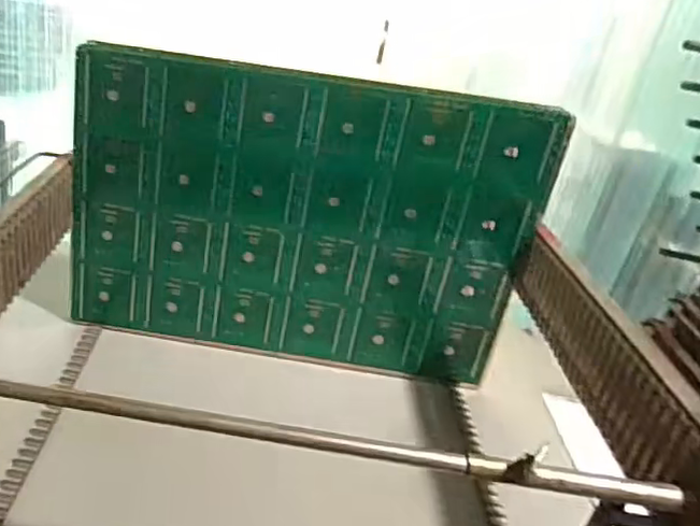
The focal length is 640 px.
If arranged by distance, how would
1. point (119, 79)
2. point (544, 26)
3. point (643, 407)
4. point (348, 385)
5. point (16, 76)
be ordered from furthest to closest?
point (544, 26)
point (16, 76)
point (348, 385)
point (119, 79)
point (643, 407)

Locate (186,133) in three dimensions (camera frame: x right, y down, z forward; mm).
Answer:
(-178, -141, 672)

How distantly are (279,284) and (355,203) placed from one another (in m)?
0.13

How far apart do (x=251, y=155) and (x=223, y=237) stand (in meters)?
0.10

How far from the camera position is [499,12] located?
1680 millimetres

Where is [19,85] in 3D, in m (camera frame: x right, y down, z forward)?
(-0.872, -0.470, 1.545)

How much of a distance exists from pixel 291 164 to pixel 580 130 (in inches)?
49.63

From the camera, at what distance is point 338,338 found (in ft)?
2.65

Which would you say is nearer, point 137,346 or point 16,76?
point 137,346

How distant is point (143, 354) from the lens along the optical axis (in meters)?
0.73

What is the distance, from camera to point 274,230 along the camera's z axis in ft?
2.39

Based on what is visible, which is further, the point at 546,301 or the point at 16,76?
the point at 16,76

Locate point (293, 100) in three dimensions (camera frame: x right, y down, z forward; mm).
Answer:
(-61, -170, 660)

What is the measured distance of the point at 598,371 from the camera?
23.28 inches

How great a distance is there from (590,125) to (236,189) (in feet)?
4.33

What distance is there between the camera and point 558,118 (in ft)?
2.27

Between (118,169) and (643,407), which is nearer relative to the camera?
(643,407)

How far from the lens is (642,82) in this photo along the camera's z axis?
1.70 metres

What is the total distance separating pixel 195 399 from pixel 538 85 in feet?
4.37

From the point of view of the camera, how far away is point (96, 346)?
0.72m

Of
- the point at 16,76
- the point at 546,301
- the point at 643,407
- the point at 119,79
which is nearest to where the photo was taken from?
the point at 643,407

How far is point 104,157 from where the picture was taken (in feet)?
2.19

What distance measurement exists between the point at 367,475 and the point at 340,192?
0.35 meters
